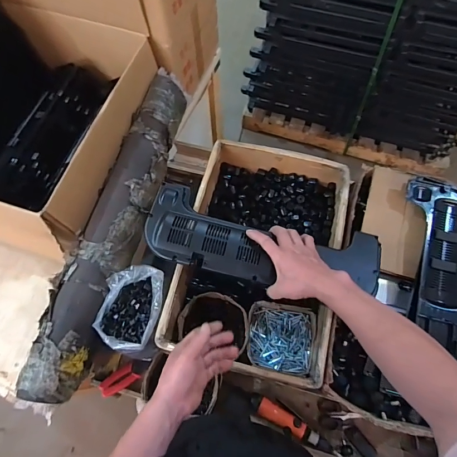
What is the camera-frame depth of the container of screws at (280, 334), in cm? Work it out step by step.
Opposite edges: (280, 304), (281, 373)
Actual size parallel to the image plane ~ 16.3 cm
Size in pixels = sqrt((281 - 280)**2 + (373 - 304)**2) = 69 px
Focal length ~ 330 px
Distance from the camera = focal length * actual size / size in pixels = 330 * 16.3 / 69 = 78.0 cm
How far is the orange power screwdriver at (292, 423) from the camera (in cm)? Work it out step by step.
Opposite edges: (250, 400), (333, 448)
Actual size parallel to the image plane ~ 22.7 cm
Size in pixels = sqrt((333 - 250)**2 + (448 - 400)**2) = 96 px
Distance from the camera = focal length * actual size / size in pixels = 330 * 22.7 / 96 = 78.0 cm
